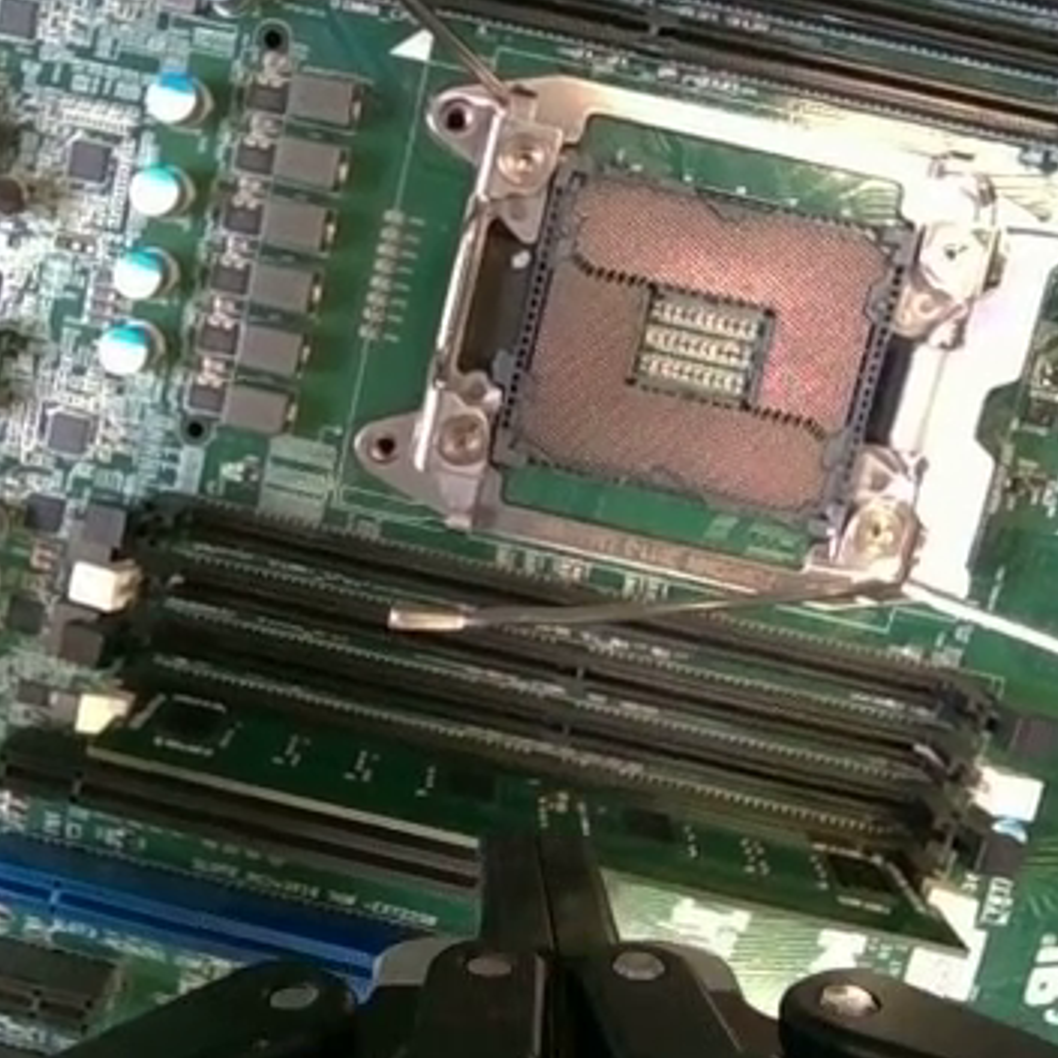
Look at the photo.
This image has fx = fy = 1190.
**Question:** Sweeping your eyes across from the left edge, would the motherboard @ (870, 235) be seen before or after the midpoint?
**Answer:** after

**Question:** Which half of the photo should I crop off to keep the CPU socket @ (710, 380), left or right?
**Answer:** left

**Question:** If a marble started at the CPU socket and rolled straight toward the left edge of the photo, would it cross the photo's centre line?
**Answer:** yes

